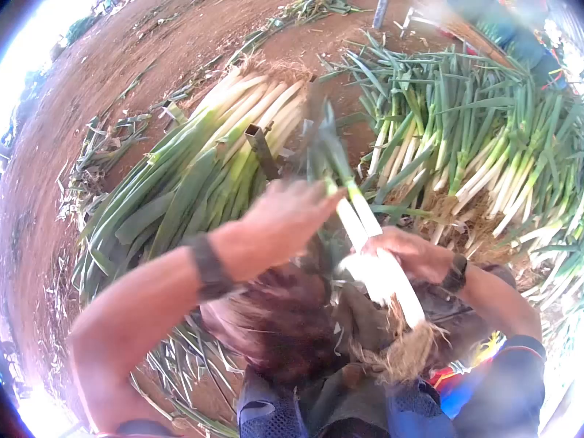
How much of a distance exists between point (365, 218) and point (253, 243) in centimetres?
23.4

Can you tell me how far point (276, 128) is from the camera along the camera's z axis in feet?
1.788

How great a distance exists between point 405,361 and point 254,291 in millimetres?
242

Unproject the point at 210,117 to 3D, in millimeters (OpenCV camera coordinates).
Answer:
(-207, -255, 495)

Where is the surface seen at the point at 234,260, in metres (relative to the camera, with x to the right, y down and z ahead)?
(-0.054, 0.039, 0.205)

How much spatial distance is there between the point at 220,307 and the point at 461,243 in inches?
30.68

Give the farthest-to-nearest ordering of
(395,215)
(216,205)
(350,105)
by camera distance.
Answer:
1. (350,105)
2. (395,215)
3. (216,205)

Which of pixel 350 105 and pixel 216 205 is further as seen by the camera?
pixel 350 105

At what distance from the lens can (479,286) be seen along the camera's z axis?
0.789 feet

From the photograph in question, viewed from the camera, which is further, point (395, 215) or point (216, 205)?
point (395, 215)

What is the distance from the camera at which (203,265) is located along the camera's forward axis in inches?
7.59

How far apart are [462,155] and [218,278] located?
80.1cm

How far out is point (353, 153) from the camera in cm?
87.2

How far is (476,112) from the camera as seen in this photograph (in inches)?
21.24

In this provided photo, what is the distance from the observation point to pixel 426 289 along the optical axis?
29.7cm

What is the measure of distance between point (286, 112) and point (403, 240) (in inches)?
17.27

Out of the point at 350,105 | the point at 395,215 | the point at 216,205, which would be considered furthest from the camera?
the point at 350,105

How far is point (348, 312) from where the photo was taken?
460mm

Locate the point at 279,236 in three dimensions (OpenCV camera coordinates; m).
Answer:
(-0.014, 0.019, 0.243)

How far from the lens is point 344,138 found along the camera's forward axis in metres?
0.896

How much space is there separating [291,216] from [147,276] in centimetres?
16.9

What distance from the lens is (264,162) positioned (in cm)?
54.3

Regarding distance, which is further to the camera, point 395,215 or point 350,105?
point 350,105
